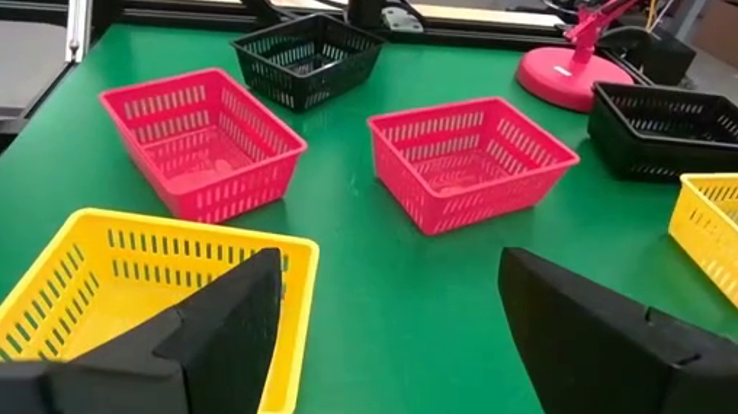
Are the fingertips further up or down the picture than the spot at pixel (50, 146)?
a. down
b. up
a
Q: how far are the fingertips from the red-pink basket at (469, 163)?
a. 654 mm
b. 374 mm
b
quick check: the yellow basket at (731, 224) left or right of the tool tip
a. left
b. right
b
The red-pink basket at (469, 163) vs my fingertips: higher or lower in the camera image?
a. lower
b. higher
b
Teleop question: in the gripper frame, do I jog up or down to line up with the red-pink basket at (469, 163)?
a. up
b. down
b
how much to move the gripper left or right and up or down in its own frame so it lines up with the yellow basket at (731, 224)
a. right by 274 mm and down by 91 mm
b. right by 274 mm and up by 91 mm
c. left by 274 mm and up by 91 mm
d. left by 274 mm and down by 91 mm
a
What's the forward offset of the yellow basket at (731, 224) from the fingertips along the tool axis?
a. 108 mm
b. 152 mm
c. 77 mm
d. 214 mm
d
